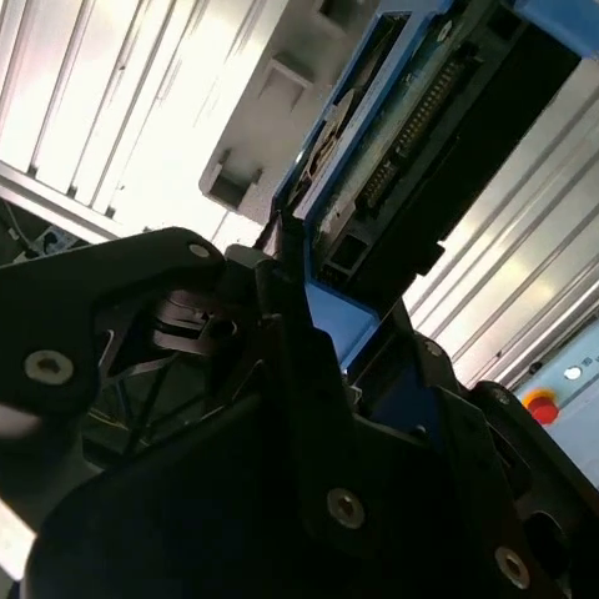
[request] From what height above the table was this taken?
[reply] Roughly 45.6 cm
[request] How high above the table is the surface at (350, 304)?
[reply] Roughly 34.6 cm
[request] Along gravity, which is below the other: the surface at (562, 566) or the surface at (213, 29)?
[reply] The surface at (213, 29)
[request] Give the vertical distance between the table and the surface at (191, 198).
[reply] Roughly 0.0 cm
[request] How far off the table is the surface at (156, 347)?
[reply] Roughly 36.8 cm
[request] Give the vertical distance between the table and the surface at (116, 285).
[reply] Roughly 37.8 cm
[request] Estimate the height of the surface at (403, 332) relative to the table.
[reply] Roughly 34.3 cm
